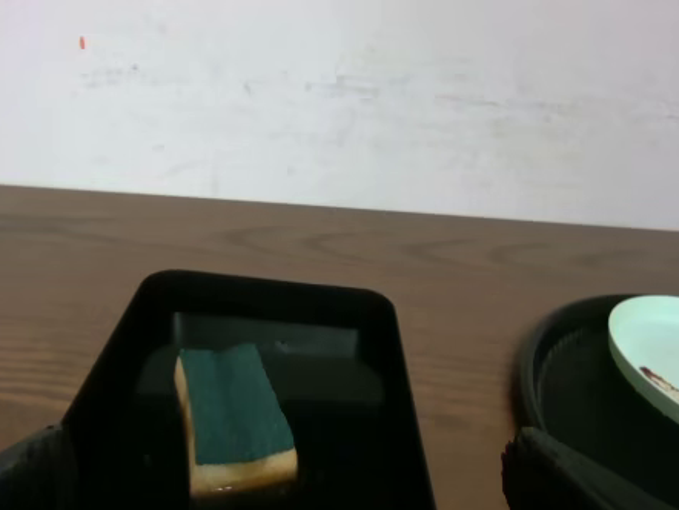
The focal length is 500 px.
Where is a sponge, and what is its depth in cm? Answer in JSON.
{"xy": [237, 430], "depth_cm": 26.8}
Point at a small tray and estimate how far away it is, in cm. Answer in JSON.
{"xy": [357, 506], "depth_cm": 26.8}
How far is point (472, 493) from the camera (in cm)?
28.2
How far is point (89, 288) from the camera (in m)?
0.424
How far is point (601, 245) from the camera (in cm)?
60.8
